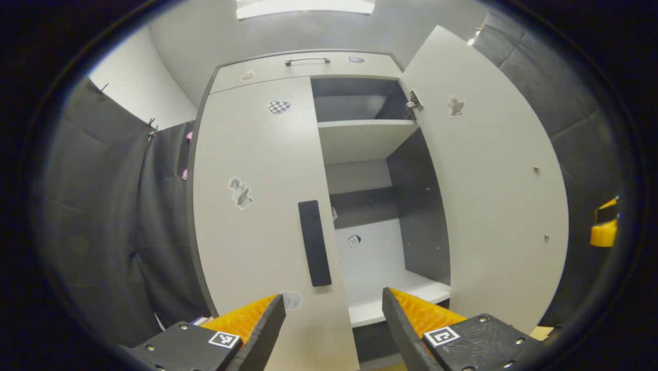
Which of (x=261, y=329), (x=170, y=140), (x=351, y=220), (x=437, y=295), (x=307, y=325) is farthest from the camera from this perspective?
(x=170, y=140)

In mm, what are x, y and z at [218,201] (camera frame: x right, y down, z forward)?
(-197, 29, 306)

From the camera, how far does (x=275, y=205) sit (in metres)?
0.304

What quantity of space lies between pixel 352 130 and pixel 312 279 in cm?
34.7

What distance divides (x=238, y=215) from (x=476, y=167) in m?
0.437

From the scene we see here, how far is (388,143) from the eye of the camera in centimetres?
52.3

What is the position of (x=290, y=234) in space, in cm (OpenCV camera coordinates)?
(-6.0, 8.7, 29.0)

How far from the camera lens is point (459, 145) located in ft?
1.038

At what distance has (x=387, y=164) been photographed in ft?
2.137

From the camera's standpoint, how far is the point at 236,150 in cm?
33.5

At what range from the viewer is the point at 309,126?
1.124ft

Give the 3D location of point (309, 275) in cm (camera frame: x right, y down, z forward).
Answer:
(-3.2, 15.8, 27.1)

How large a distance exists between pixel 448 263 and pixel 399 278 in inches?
9.31

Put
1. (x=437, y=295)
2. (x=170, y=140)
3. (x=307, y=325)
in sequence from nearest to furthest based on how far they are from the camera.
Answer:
1. (x=307, y=325)
2. (x=437, y=295)
3. (x=170, y=140)

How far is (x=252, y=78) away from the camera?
0.392 meters

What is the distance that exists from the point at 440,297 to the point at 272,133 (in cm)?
54.8

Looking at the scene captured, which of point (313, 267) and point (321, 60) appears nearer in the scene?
point (313, 267)

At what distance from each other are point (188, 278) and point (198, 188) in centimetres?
68.5

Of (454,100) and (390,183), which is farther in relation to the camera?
(390,183)

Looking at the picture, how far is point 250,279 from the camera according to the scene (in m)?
0.267

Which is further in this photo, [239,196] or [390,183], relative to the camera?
[390,183]

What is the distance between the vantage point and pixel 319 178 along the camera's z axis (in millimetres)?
315

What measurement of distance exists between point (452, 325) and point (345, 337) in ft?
0.899
